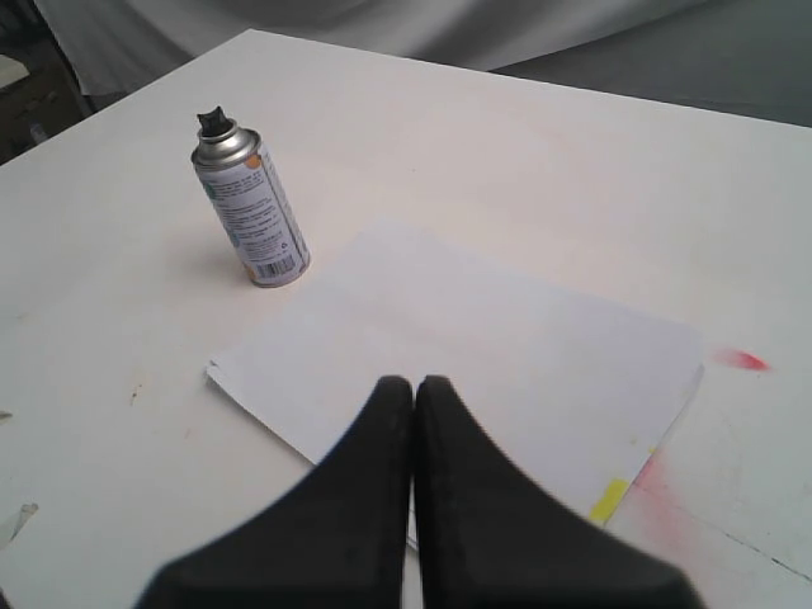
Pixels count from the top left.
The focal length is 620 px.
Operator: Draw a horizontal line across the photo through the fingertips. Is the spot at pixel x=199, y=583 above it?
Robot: no
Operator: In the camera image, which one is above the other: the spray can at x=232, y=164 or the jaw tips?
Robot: the spray can at x=232, y=164
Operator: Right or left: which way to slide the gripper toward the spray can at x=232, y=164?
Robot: left
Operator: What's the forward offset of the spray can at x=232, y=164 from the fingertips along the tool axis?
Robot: 38.4cm
